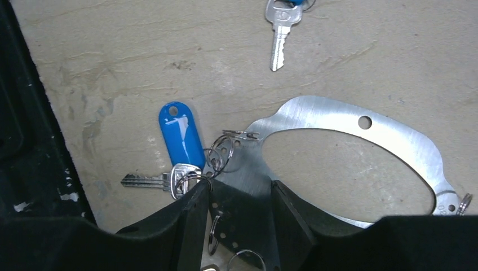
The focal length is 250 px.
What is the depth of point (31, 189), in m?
0.158
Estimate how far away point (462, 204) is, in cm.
15.2
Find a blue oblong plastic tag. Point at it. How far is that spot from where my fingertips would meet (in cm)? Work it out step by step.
Where the fingertips would meet: at (240, 182), depth ≈ 14.8 cm
Blue oblong plastic tag: at (178, 125), depth ≈ 15.7 cm
Forward = object depth − fingertip depth = 15.7 − 14.8 = 0.9 cm
Right of the fingertips ≈ -4.0 cm
Down from the fingertips ≈ -3.5 cm
Distance = √(forward² + right² + down²) = √(0.9² + (-4.0)² + (-3.5)²) = 5.4 cm
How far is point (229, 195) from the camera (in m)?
0.155
